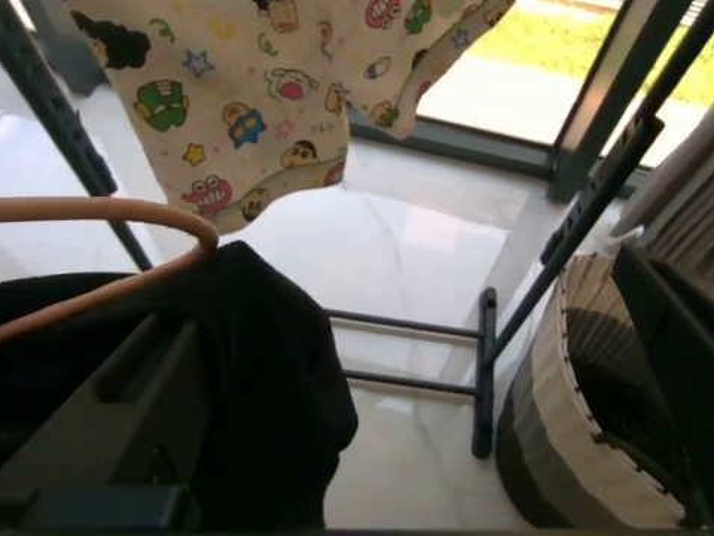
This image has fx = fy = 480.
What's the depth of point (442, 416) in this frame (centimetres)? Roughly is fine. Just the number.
106
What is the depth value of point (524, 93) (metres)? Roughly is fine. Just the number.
1.51
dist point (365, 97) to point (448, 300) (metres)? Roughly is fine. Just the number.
0.75
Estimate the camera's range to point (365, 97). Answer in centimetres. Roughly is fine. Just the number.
60
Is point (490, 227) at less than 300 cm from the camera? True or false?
True
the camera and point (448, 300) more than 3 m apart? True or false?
False
